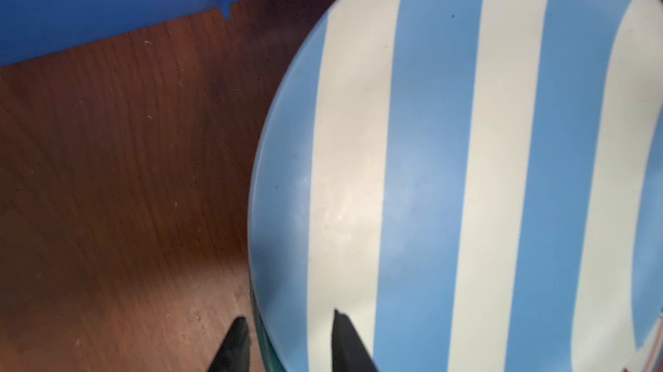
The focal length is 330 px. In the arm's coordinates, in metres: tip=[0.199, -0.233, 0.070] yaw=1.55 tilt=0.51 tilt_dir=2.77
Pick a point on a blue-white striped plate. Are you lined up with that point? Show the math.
Blue-white striped plate: pixel (479, 167)
Spot straight below the gripper: (278, 292)
Offset right in the picture ≈ 0.083 m
Offset up in the picture ≈ 0.040 m
Picture right, in the arm's axes = (cos(yaw), sin(yaw)) = (cos(1.55), sin(1.55)) = (0.021, 1.000)
Picture up, in the arm's axes = (-sin(yaw), cos(yaw)) = (-1.000, 0.021)
Move = offset right × picture right + offset up × picture up = 0.083 × (0.021, 1.000) + 0.040 × (-1.000, 0.021) = (-0.038, 0.084) m
New position = tip + move = (0.199, -0.233) + (-0.038, 0.084) = (0.161, -0.149) m
Length of the move = √((-0.038)² + 0.084²) = 0.092 m
Lined up (within 0.02 m)? 0.092 ≥ 0.02, so no
